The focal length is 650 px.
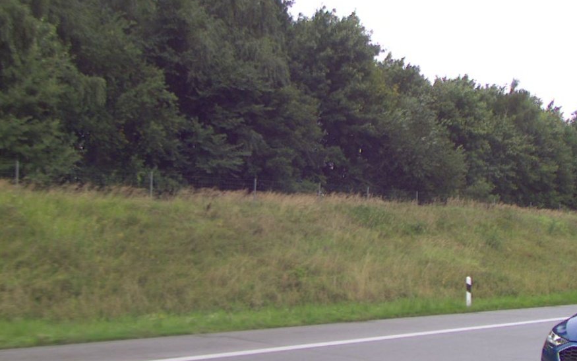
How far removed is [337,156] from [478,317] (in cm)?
3210

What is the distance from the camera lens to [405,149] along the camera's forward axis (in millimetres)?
50669

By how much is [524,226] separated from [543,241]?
93.3 inches

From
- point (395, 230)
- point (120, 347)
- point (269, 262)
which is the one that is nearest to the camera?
point (120, 347)

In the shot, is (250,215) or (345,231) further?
(345,231)

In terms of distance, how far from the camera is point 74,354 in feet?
32.7

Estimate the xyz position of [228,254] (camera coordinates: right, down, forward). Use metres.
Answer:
(-1.99, 2.34, 21.46)

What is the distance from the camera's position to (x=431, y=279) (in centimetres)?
2571

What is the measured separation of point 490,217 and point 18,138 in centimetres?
2706

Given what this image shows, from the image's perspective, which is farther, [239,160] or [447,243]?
[239,160]

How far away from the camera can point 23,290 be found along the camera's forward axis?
15.3 m

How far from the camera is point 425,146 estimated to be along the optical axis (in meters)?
50.8

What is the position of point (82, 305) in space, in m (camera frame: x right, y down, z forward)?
(-4.48, 2.60, 13.97)

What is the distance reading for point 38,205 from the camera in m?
20.4

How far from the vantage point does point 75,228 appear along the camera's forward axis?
19.7 meters

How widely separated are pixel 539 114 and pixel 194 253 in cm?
5929

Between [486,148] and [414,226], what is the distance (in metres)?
37.9

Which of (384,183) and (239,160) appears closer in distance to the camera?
(239,160)

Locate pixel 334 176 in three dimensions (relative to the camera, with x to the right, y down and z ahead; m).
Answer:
(4.00, -0.26, 57.06)

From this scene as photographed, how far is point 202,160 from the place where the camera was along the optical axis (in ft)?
114

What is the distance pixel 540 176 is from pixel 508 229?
32730 mm

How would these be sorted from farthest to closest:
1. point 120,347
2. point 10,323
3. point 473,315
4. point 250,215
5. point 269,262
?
point 250,215
point 269,262
point 473,315
point 10,323
point 120,347

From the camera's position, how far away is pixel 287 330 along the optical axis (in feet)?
44.3
